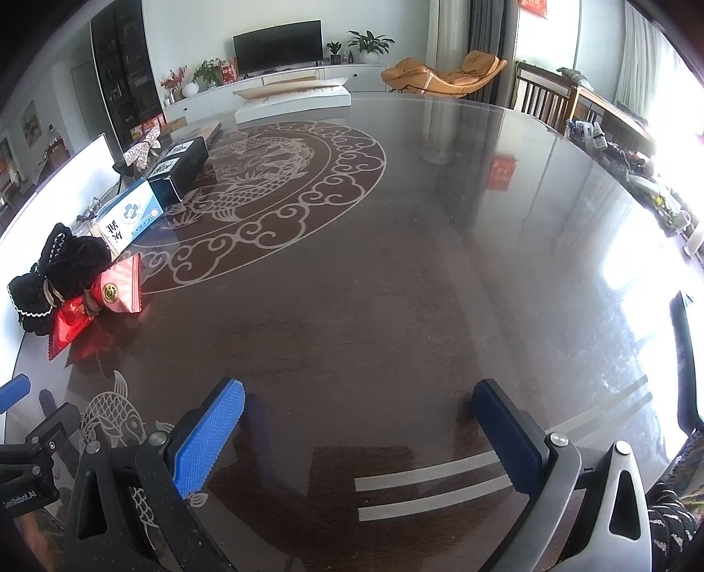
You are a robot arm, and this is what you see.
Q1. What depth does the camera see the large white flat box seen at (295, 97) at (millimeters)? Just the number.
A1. 373

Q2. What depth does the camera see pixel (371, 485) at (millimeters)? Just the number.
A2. 92

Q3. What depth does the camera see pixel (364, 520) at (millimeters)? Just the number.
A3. 83

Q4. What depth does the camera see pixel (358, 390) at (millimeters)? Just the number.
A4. 117

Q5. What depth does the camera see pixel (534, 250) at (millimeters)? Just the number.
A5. 168

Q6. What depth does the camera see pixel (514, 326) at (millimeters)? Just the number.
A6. 132

